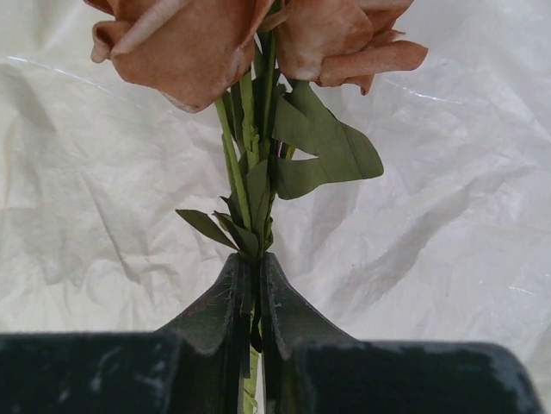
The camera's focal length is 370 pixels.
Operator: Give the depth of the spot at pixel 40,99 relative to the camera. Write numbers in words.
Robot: Nineteen centimetres
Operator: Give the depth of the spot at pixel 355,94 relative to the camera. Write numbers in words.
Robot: Eighteen centimetres
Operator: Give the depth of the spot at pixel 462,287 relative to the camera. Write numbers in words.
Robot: Eighteen centimetres
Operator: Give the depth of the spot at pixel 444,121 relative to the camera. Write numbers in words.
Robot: Seventeen centimetres
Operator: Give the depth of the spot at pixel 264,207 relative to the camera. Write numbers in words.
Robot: Twelve centimetres
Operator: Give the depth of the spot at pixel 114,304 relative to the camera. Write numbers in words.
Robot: Twenty centimetres
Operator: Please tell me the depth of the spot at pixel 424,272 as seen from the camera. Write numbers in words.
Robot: Eighteen centimetres
